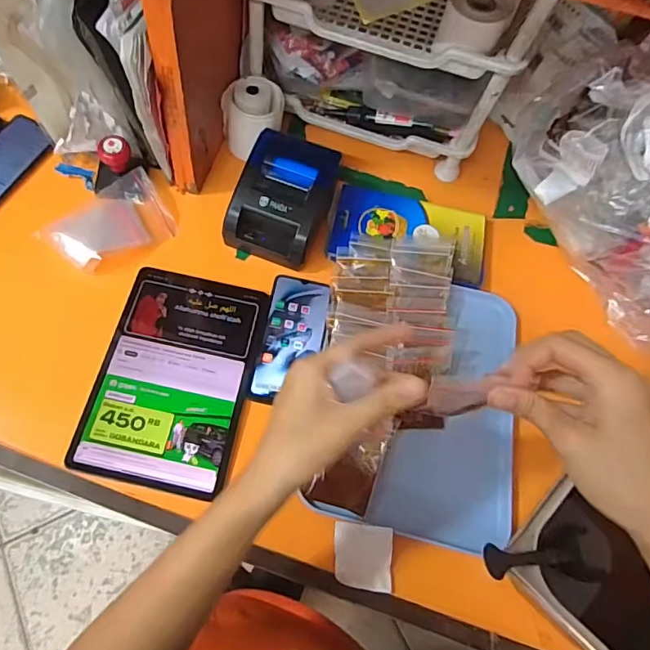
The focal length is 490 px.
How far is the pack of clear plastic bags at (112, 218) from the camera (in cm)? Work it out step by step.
Edge pixels: (63, 257), (160, 195)
Real size parallel to the image plane ≈ 14.4 cm
Size in pixels = √((160 − 63)² + (257 − 195)²) = 115 px
Distance = focal length × real size / size in pixels = 490 × 14.4 / 115 = 61.4 cm
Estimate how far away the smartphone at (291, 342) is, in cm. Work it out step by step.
Edge pixels: (300, 280), (270, 404)
Real size parallel to the image plane ≈ 15.2 cm
Size in pixels = √((300 − 270)² + (404 − 280)²) = 128 px
Distance = focal length × real size / size in pixels = 490 × 15.2 / 128 = 58.2 cm
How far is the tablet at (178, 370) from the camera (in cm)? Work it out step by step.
Edge pixels: (194, 278), (141, 485)
Real size parallel to the image plane ≈ 24.1 cm
Size in pixels = √((194 − 141)² + (485 − 278)²) = 214 px
Distance = focal length × real size / size in pixels = 490 × 24.1 / 214 = 55.2 cm
